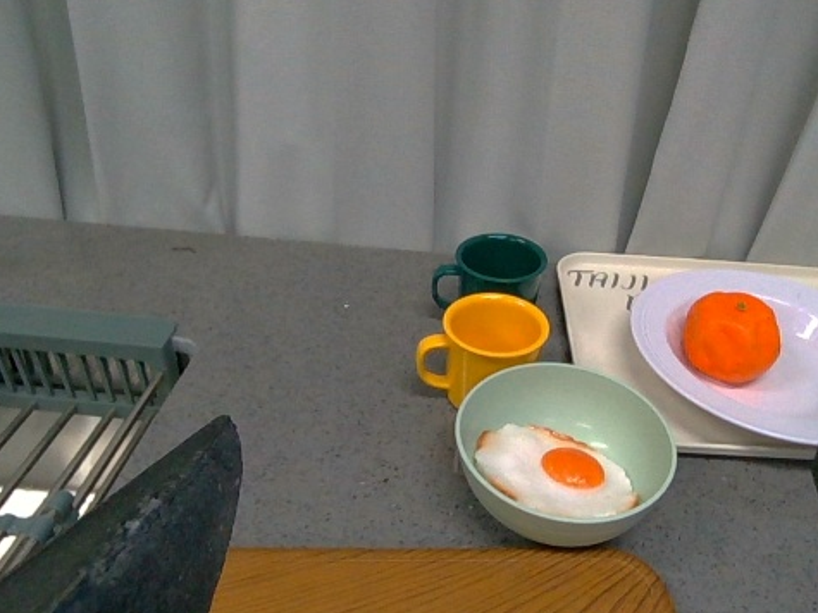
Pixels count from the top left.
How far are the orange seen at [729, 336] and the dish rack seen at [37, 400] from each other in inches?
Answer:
22.9 inches
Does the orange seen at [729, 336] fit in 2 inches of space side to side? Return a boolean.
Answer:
false
